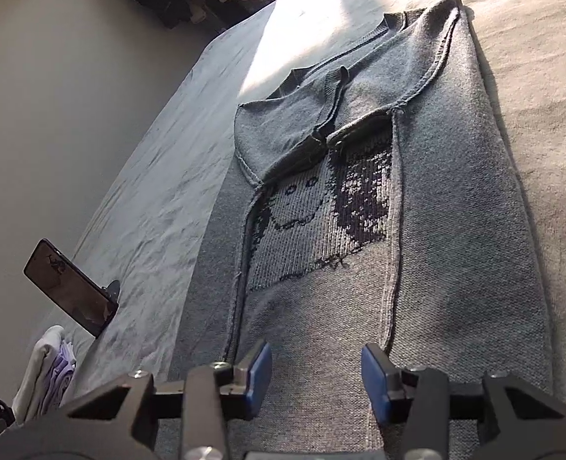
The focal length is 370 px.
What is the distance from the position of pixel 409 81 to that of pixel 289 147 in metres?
0.14

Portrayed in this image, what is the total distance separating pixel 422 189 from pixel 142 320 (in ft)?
1.12

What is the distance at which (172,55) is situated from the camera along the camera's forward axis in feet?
7.52

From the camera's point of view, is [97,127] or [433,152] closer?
[433,152]

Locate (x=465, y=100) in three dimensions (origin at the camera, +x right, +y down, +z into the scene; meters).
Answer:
(0.111, -0.083, 0.202)

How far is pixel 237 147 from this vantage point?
443mm

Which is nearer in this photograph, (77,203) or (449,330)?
(449,330)

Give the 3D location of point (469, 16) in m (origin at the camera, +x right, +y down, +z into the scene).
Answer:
(0.180, -0.220, 0.295)

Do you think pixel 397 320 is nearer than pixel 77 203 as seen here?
Yes

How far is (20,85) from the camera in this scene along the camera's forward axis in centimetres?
154.1

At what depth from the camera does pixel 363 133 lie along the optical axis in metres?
0.28

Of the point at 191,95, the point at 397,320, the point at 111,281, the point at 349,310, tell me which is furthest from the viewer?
the point at 191,95

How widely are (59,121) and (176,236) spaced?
173.8cm

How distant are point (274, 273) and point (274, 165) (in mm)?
119

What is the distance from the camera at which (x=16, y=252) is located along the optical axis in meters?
1.42

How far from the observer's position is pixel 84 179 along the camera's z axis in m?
1.74

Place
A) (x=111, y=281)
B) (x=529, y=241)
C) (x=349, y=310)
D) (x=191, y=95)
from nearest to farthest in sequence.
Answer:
(x=529, y=241)
(x=349, y=310)
(x=111, y=281)
(x=191, y=95)

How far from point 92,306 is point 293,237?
394 millimetres

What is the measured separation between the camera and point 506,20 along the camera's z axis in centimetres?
24.9

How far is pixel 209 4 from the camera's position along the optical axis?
2.27 meters

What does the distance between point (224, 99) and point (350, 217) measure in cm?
59.5

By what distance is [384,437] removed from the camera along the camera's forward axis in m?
0.13

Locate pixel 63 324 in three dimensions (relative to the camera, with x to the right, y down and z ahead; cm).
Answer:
(-52.8, 21.2, 75.5)
